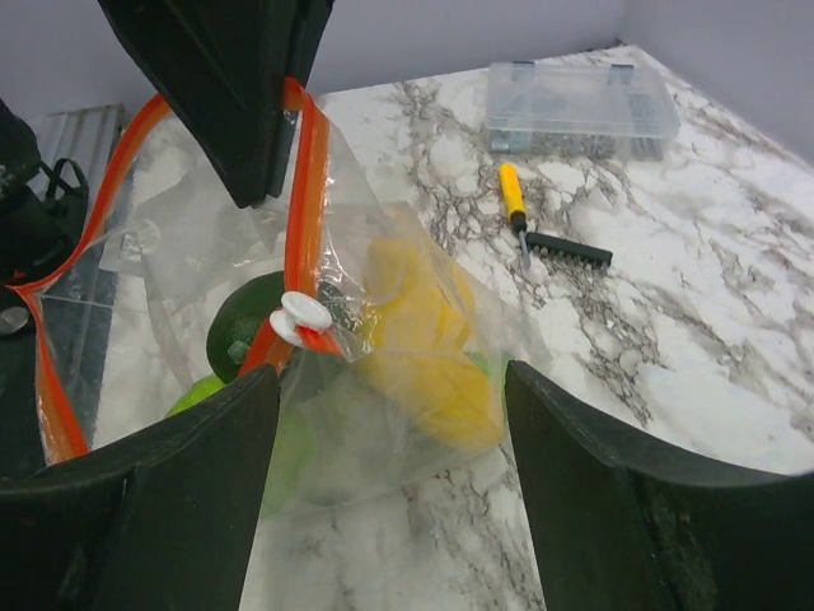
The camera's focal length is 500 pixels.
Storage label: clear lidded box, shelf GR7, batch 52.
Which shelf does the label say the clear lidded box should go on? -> Shelf GR7
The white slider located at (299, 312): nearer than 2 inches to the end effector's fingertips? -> yes
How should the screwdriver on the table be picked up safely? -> Grip it by the handle and keep the metal tip pointed away from people.
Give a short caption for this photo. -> Robot grippers at a clear bag on a marbled table
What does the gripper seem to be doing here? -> Handling a zip bag, perhaps opening or closing it
